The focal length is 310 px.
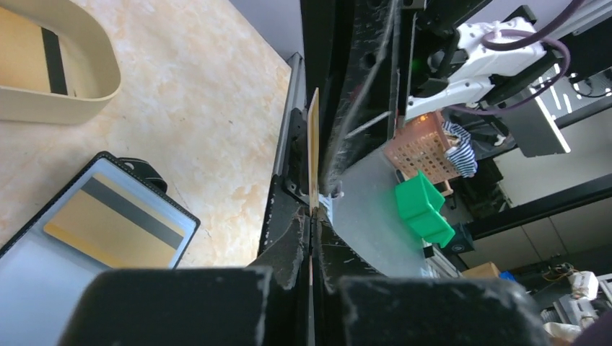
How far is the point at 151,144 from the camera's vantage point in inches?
12.03

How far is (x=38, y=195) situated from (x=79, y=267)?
0.193 feet

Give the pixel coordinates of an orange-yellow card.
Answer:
(312, 148)

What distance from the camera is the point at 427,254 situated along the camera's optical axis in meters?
0.783

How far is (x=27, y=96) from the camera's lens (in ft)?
0.650

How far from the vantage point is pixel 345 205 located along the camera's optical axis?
57.0 cm

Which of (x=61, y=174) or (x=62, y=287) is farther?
(x=61, y=174)

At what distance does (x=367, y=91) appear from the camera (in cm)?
19.9

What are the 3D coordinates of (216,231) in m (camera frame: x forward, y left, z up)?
(0.322, 0.098, -0.061)

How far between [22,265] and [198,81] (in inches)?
10.95

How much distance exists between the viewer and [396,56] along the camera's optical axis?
0.198 metres

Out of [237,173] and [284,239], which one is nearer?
[284,239]

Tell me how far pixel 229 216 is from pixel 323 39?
0.746ft

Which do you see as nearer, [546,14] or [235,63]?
[235,63]

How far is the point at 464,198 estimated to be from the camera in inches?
222.17

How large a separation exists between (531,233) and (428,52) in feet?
16.564

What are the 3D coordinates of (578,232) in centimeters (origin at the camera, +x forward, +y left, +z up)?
(412.8, -358.2, -79.8)

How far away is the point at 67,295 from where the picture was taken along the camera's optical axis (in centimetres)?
19.7
